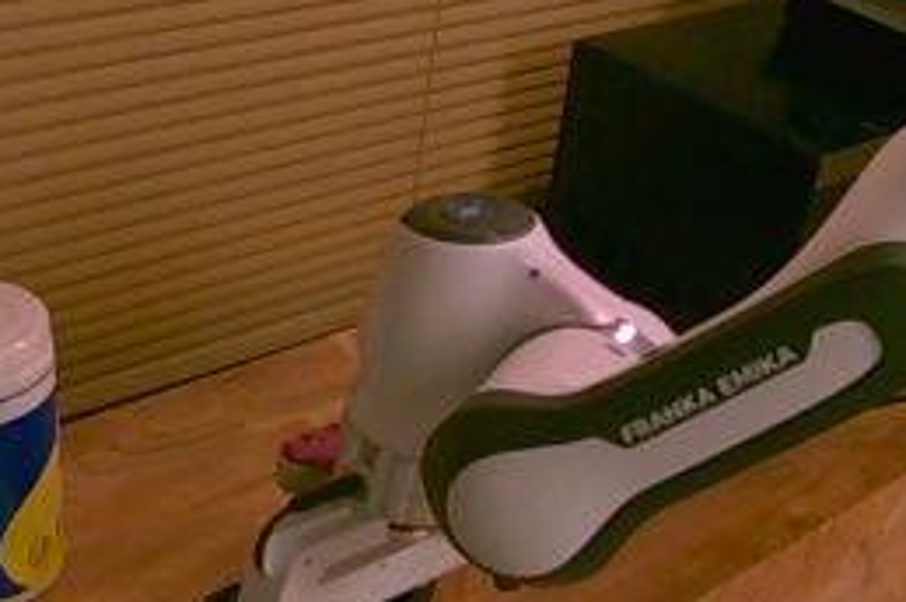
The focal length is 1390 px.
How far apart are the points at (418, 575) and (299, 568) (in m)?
0.11
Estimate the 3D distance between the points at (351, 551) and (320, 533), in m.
0.03
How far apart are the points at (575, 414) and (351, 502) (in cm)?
20.5
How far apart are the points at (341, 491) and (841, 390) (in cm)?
29.6
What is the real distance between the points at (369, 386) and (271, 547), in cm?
10.3
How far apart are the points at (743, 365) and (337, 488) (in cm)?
26.8
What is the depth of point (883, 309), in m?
0.55
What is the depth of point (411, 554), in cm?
82.8
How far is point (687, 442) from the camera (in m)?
0.60
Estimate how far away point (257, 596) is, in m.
0.80
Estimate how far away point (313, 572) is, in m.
0.77
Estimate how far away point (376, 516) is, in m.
0.79
